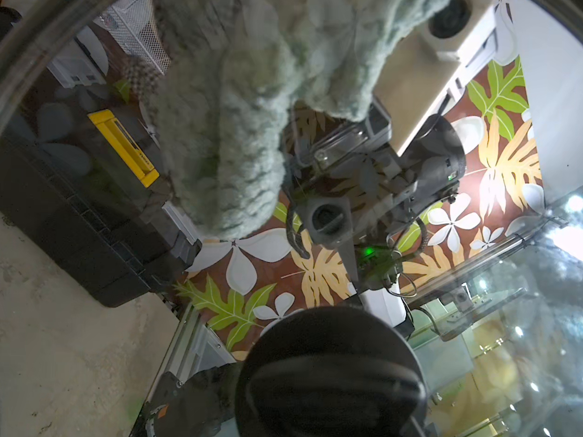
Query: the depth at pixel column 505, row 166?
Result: 70.4 cm
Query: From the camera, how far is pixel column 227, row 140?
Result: 11.6 cm
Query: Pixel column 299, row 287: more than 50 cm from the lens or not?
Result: yes
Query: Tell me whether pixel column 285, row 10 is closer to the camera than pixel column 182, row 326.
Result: yes
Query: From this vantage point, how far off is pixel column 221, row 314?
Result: 83.2 cm
